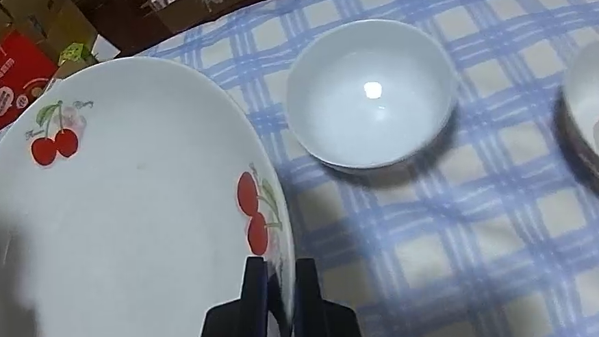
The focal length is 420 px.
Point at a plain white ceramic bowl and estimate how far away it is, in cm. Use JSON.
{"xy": [372, 92], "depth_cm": 29.3}
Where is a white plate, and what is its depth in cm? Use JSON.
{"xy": [121, 240], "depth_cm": 17.1}
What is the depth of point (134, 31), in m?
1.15
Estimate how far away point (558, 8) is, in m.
0.29
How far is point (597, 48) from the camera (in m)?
0.22
